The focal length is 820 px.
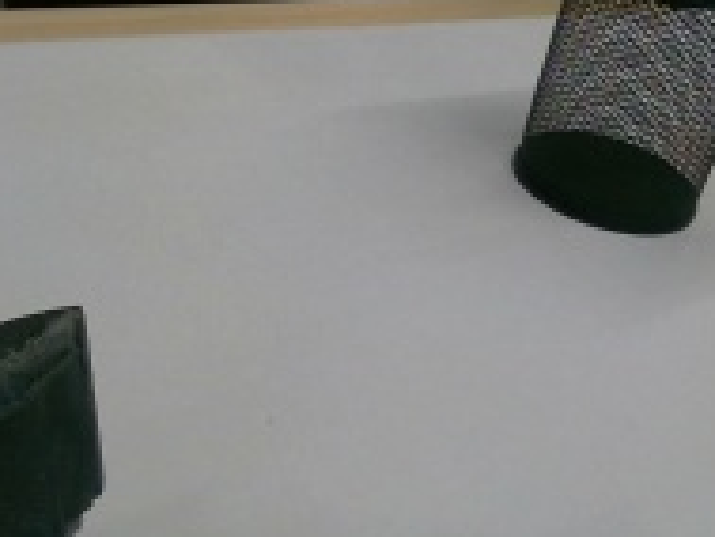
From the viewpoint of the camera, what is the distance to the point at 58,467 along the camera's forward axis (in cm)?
8.0

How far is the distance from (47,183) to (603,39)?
20.6 centimetres

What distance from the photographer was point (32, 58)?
14.63 inches

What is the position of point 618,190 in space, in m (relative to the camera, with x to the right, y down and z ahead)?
(0.104, -0.031, 0.320)

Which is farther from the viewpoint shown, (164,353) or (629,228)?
(629,228)

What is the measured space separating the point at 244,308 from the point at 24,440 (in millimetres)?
180

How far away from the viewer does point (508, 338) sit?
26.3cm

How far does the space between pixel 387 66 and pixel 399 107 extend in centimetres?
5.0

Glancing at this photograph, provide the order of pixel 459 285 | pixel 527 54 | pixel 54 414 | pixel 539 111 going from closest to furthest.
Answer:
pixel 54 414 → pixel 459 285 → pixel 539 111 → pixel 527 54

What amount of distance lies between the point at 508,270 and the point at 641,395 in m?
0.068

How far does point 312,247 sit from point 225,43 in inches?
6.97

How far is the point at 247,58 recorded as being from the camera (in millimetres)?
411

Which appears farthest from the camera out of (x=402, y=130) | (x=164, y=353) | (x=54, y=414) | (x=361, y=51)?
(x=361, y=51)

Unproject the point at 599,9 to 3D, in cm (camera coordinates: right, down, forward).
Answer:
(8.9, -9.5, 29.7)

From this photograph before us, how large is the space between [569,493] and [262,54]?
28.2 centimetres

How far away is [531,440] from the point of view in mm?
227

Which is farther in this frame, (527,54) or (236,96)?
(527,54)

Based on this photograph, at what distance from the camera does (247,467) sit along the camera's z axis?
20.5 centimetres

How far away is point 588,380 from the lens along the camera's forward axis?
0.251 metres

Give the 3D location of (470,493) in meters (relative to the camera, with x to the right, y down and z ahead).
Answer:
(0.029, 0.058, 0.208)

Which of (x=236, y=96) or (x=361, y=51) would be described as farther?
(x=361, y=51)

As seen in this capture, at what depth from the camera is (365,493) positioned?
204 millimetres

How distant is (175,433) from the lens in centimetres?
21.1
